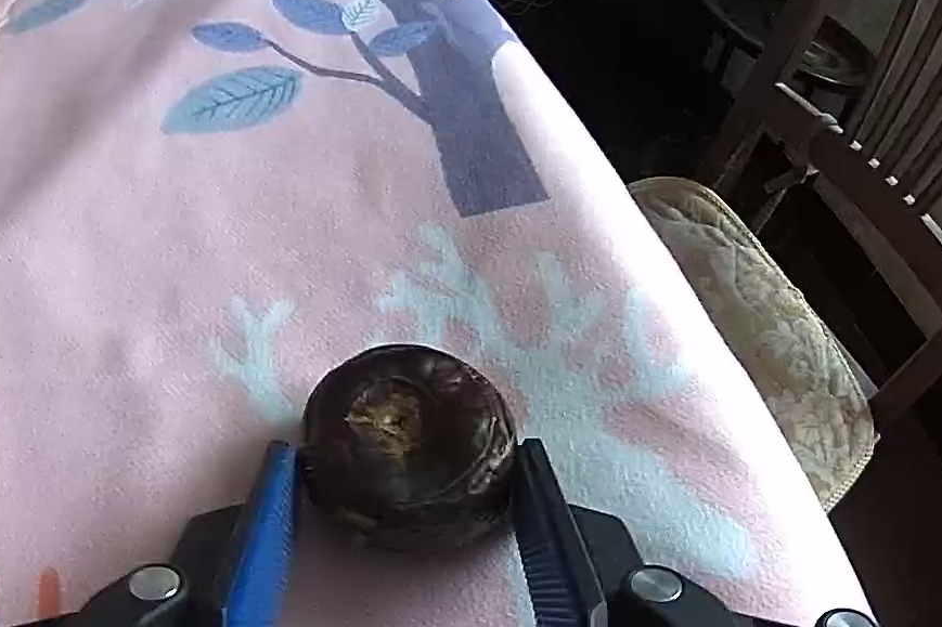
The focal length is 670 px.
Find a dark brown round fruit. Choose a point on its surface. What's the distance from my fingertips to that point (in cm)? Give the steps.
Where the fingertips would meet: pixel (413, 475), depth ≈ 12.9 cm
Dark brown round fruit: pixel (405, 434), depth ≈ 11.7 cm
Forward = object depth - fingertip depth = 11.7 - 12.9 = -1.2 cm
Right of the fingertips ≈ -0.1 cm
Down from the fingertips ≈ -1.1 cm
Straight-line distance = sqrt(forward^2 + right^2 + down^2) = sqrt((-1.2)^2 + (-0.1)^2 + (-1.1)^2) = 1.6 cm
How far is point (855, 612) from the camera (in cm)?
6.5
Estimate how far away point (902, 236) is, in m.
0.499
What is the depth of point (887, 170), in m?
0.501
